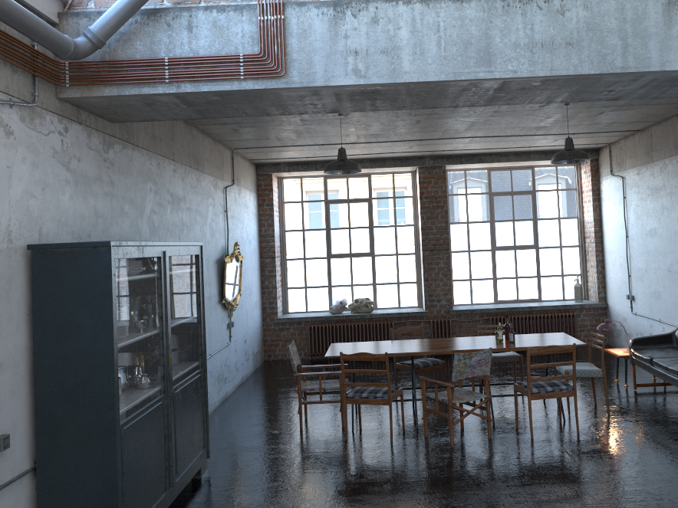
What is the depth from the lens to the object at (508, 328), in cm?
858.5
